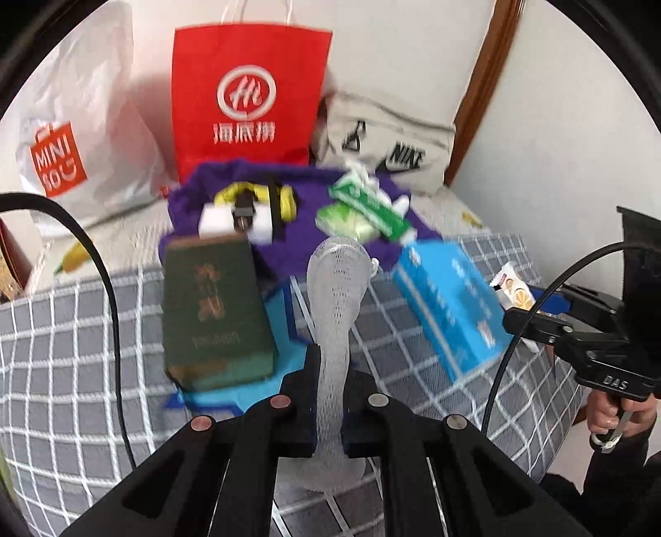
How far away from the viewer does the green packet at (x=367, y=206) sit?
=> roughly 33.7 cm
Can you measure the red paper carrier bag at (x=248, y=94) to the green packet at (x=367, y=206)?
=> roughly 24.2 cm
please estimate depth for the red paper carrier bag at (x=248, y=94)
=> roughly 27.3 cm
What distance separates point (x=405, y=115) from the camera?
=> roughly 39.8 cm
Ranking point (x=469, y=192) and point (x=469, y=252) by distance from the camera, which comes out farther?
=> point (x=469, y=192)
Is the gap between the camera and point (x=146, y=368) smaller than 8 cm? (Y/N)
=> N
